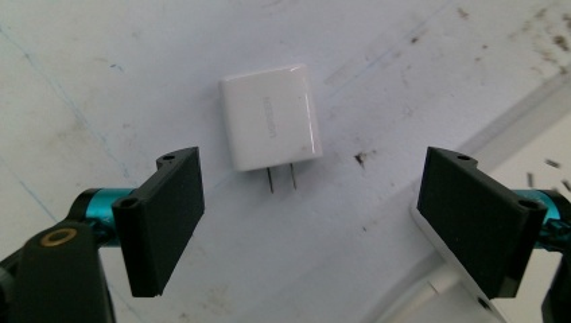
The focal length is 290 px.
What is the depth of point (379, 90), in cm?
17.2
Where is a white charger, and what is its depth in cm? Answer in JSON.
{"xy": [272, 132], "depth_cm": 14.5}
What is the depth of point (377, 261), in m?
0.178
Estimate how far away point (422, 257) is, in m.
0.178
